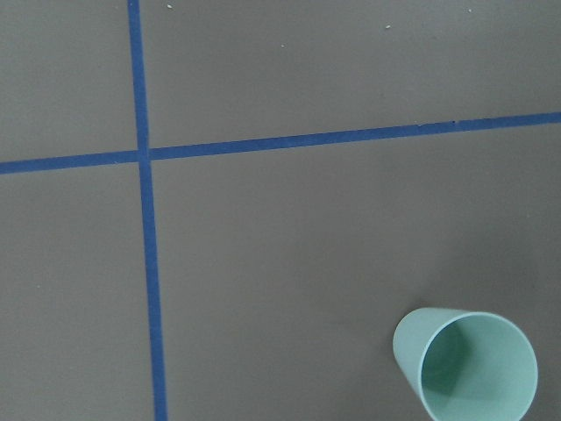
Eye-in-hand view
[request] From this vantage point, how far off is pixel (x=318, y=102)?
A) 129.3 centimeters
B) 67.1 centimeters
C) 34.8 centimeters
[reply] C
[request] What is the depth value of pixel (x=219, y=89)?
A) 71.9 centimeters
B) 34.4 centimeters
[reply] B
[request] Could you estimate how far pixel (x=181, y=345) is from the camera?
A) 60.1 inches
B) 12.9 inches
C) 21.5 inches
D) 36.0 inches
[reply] B
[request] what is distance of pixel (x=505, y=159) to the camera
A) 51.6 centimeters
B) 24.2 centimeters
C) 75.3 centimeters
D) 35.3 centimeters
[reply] D
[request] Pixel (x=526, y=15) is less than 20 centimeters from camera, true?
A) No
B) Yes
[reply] A
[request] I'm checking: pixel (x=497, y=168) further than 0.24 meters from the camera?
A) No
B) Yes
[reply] B
